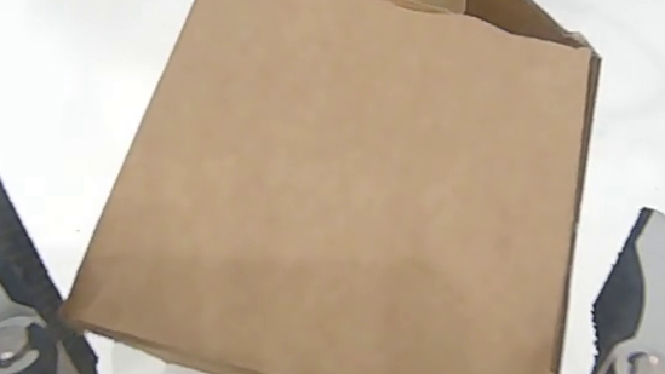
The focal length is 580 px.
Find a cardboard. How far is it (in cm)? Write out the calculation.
Location: (344, 205)
Edges: (156, 90), (577, 212)
Apparent span = sqrt((577 - 156)^2 + (212 - 90)^2) = 438 px
True span ≈ 8.1 cm
Distance from the camera = focal length * true span / apparent span = 580 * 8.1 / 438 = 10.7 cm
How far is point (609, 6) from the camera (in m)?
0.228
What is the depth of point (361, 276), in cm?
9.7
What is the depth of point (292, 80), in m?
0.110
